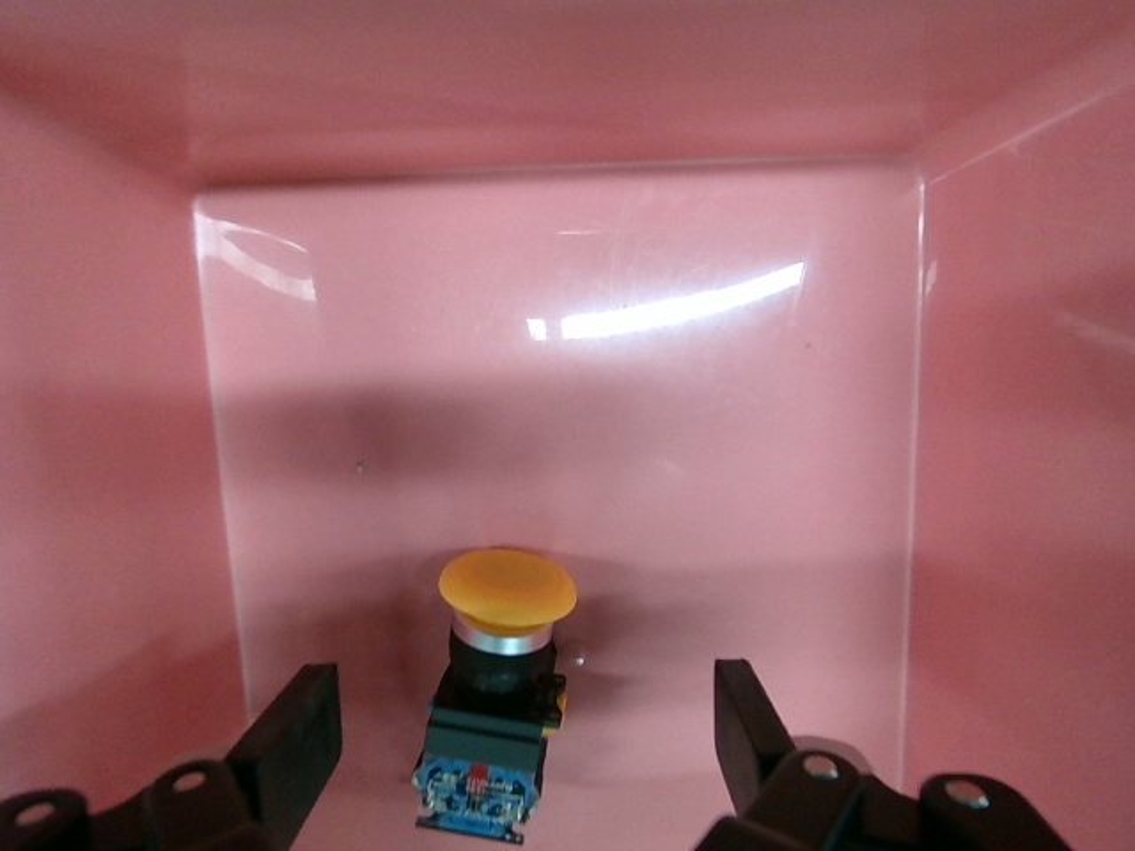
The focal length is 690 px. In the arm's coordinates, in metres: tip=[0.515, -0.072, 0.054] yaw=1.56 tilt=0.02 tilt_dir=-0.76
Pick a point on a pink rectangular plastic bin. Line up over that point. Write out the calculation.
Pink rectangular plastic bin: pixel (722, 305)
Where the gripper would land: (532, 634)
Error right in the picture: about 0.057 m
Error up in the picture: about 0.090 m
Picture right, in the arm's axes = (cos(yaw), sin(yaw)) = (cos(1.56), sin(1.56)) = (0.011, 1.000)
Picture up, in the arm's axes = (-sin(yaw), cos(yaw)) = (-1.000, 0.011)
Move = error right * picture right + error up * picture up = 0.057 * (0.011, 1.000) + 0.090 * (-1.000, 0.011) = (-0.089, 0.058) m
New position = tip + move = (0.515, -0.072) + (-0.089, 0.058) = (0.426, -0.014) m
Distance to move = sqrt((-0.089)^2 + 0.058^2) = 0.106 m
Lined up before the move (within 0.02 m)? 0.106 >= 0.02, so no
